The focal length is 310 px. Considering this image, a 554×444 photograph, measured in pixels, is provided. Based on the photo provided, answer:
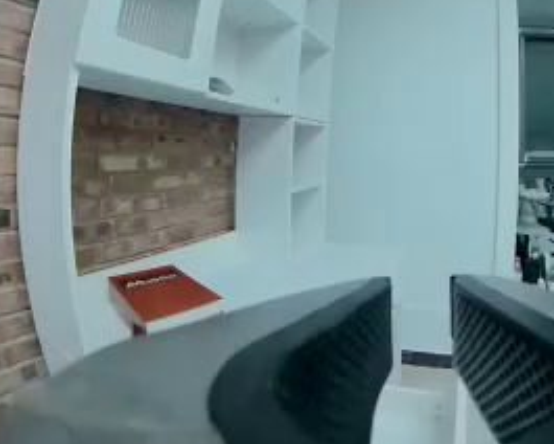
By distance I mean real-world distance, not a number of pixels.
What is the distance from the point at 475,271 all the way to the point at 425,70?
99.9 cm

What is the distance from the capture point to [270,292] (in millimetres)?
921

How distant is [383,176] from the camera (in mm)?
1443

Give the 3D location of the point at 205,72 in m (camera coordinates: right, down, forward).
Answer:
(-0.169, -0.305, 0.661)

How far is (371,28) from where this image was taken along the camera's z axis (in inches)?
51.90

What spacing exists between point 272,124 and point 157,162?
378mm

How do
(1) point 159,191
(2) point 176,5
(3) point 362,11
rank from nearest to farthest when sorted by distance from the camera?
(2) point 176,5 → (1) point 159,191 → (3) point 362,11

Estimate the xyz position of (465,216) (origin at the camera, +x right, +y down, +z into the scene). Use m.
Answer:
(0.830, 0.017, 1.285)

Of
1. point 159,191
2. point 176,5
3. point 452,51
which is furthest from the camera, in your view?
point 452,51

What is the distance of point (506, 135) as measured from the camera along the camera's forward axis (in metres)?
1.10

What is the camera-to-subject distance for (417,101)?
1281 mm

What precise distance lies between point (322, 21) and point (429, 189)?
903 millimetres

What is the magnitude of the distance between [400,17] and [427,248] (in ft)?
3.78

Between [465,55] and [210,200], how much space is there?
49.38 inches

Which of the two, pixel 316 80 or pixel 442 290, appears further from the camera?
pixel 442 290

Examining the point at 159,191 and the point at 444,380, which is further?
the point at 444,380

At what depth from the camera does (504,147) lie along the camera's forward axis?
1.12m

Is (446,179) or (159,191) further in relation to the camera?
(446,179)

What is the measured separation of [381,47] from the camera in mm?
1312

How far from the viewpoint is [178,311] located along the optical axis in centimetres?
67.4

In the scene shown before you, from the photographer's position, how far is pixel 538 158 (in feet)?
4.04

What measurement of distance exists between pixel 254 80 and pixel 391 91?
69.0cm

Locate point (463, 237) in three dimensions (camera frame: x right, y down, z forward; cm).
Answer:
(82.4, 11.5, 131.1)
